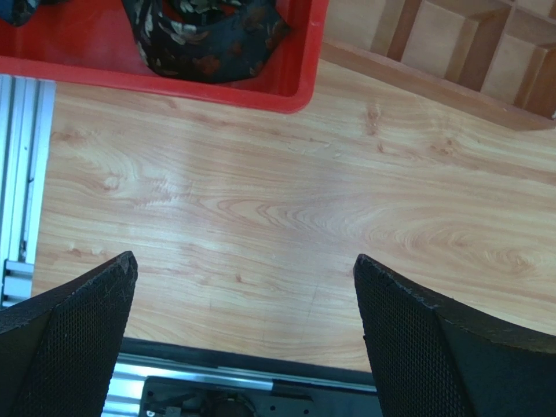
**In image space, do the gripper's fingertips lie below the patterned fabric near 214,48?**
Yes.

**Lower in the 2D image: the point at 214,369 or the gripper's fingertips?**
The point at 214,369.

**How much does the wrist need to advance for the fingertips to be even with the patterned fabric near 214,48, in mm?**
233 mm.

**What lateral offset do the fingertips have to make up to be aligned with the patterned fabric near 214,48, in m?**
0.029 m left.

